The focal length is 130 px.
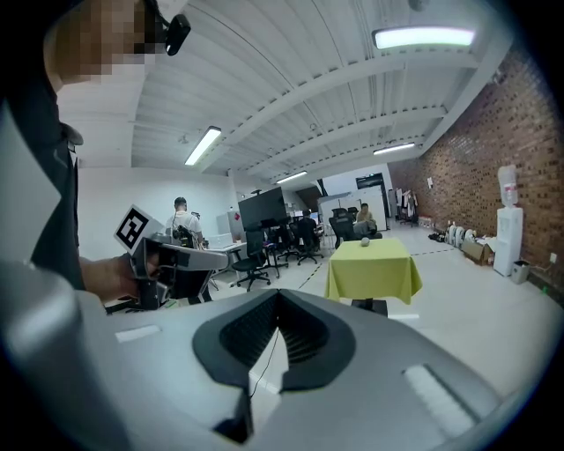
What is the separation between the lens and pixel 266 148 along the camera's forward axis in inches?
121.44

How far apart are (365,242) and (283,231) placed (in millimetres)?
2434

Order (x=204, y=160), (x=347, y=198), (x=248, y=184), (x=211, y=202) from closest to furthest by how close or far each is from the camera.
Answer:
(x=204, y=160) → (x=211, y=202) → (x=248, y=184) → (x=347, y=198)

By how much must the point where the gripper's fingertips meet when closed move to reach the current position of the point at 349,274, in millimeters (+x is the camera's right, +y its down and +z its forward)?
(540, 344, 836)

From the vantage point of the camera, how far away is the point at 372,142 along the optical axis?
311.2 centimetres

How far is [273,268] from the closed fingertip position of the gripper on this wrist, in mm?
3100

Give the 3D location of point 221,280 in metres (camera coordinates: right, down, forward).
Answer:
(-1.331, 1.253, 2.664)

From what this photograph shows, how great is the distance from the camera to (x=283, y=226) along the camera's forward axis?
3431 millimetres

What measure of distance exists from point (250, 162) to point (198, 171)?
150.3cm

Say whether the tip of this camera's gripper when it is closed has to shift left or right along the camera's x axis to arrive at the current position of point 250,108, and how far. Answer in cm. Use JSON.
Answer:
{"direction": "left", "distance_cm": 48.5}

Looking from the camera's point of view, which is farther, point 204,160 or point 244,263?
point 204,160

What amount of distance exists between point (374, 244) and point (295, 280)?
154.8 centimetres

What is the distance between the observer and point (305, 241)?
2919 millimetres

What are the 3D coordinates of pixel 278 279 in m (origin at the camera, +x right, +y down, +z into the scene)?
(-0.071, 1.058, 2.408)

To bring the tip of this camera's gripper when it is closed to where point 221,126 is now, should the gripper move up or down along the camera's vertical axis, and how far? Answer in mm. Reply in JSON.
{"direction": "up", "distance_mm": 1792}

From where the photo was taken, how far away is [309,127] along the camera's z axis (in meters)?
2.42

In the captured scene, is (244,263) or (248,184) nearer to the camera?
(244,263)

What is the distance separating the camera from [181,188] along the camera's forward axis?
2.73 meters

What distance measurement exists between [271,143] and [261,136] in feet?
1.23

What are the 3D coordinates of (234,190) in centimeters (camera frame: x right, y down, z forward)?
(-139.8, -99.7, 376.9)

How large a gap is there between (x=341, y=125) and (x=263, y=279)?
3586 mm

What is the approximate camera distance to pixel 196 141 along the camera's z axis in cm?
211.7

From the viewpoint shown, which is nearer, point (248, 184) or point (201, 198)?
point (201, 198)

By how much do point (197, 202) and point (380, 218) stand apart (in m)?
6.30

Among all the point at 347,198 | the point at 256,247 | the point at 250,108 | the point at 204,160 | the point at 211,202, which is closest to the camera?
the point at 250,108

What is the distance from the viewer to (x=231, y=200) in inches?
150.57

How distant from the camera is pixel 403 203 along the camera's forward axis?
4462 millimetres
